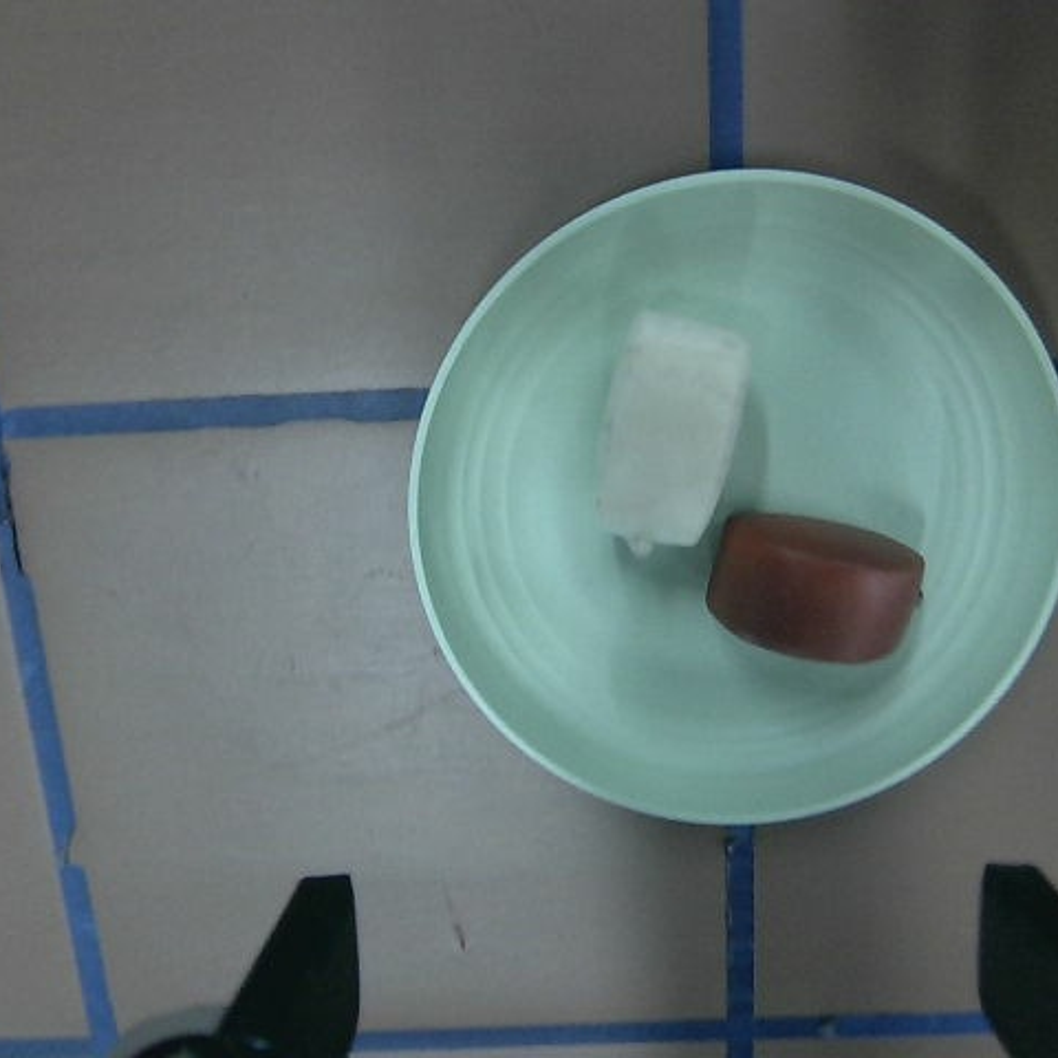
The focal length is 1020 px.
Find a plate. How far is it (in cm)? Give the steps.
Pixel: (907, 417)
Opposite edges: (742, 170), (742, 821)
Apparent size = 821 - 170 = 651 px
Actual size ≈ 20.1 cm
Depth = focal length * actual size / apparent size = 1020 * 20.1 / 651 = 31.5 cm
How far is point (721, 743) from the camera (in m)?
0.343
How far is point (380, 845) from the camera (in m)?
0.367
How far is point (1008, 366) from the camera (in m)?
0.301
